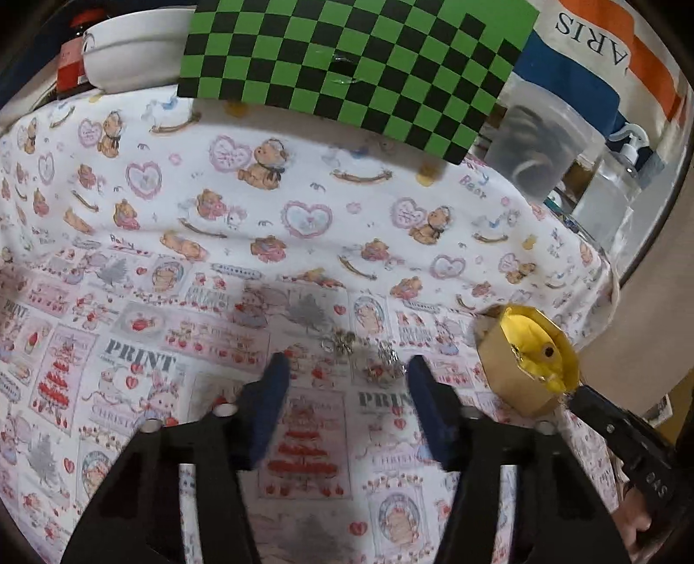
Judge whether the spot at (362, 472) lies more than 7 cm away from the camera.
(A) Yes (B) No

(A)

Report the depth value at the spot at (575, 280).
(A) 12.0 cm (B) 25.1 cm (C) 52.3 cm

(B)

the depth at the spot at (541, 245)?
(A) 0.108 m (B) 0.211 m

(B)

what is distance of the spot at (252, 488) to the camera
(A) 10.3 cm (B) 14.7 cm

(A)

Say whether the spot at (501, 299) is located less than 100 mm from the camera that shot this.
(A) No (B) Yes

(A)

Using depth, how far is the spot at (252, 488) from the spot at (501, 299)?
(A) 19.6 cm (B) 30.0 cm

(B)

